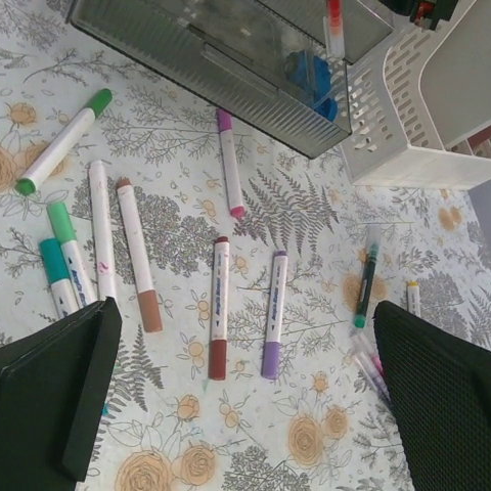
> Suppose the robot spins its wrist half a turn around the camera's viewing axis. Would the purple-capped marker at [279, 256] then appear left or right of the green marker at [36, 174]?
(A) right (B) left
B
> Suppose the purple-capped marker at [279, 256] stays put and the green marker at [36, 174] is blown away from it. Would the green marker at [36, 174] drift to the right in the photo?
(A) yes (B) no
B
